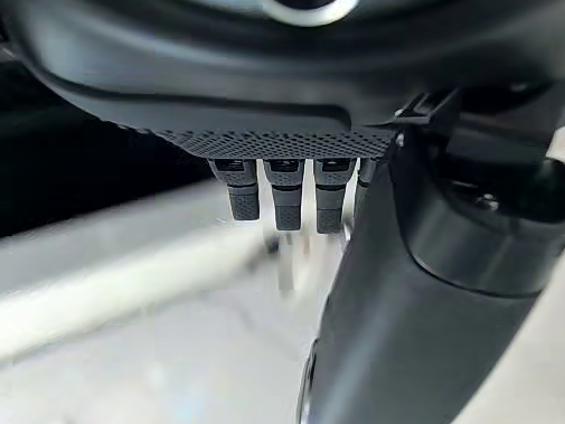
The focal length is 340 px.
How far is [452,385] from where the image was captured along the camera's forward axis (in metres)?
0.068

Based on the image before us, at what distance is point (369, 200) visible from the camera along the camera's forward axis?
6.7cm

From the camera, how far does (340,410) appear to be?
81 mm

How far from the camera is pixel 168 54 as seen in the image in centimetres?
5.0

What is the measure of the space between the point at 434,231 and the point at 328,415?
2.34 inches

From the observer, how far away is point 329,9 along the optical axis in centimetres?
4.5

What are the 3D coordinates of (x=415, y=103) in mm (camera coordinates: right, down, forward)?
(22, -18, 55)

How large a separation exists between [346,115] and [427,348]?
0.048 metres

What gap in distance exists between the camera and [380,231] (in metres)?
0.062

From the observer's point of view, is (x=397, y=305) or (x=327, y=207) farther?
(x=327, y=207)

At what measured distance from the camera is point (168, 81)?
0.056 metres

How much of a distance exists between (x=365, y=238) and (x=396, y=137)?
0.021 m

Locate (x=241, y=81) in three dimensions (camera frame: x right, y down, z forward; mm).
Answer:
(-6, -20, 53)

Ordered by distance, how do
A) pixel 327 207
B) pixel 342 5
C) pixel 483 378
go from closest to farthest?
pixel 342 5, pixel 483 378, pixel 327 207

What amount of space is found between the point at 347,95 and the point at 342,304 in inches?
1.75

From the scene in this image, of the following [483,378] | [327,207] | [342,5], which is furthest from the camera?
[327,207]

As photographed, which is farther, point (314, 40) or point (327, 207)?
point (327, 207)

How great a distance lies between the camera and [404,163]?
58mm

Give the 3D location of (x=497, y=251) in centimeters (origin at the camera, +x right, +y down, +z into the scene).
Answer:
(3.4, 0.6, 5.1)

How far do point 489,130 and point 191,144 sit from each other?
0.212 ft

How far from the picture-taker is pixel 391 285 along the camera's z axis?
62mm

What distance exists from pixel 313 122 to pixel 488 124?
2.8 centimetres
